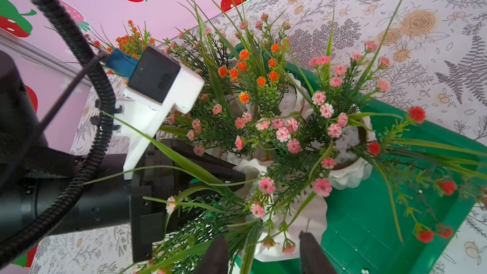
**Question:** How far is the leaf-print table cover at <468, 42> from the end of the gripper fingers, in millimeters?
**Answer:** The gap between the jaw tips and the leaf-print table cover at <468, 42> is about 363 mm.

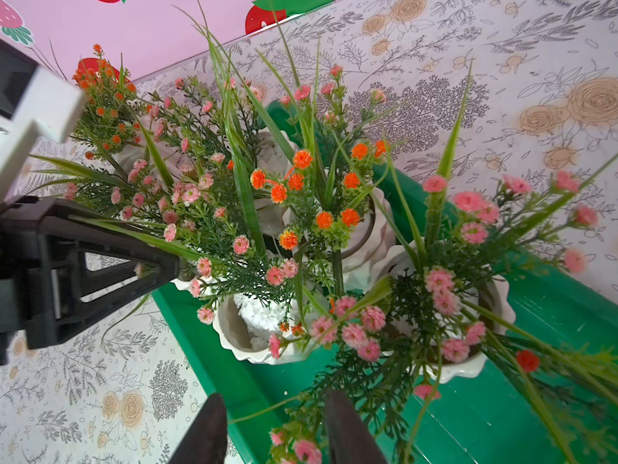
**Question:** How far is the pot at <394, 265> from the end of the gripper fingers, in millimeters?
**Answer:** The gap between the jaw tips and the pot at <394, 265> is about 151 mm.

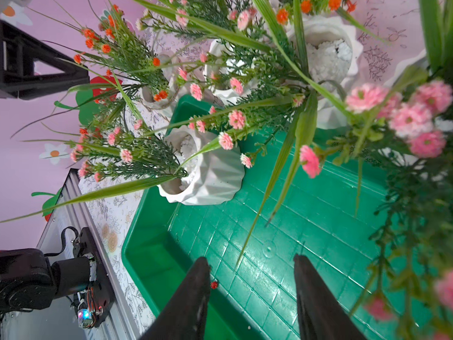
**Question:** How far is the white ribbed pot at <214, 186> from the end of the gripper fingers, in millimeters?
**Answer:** The gap between the jaw tips and the white ribbed pot at <214, 186> is about 154 mm.

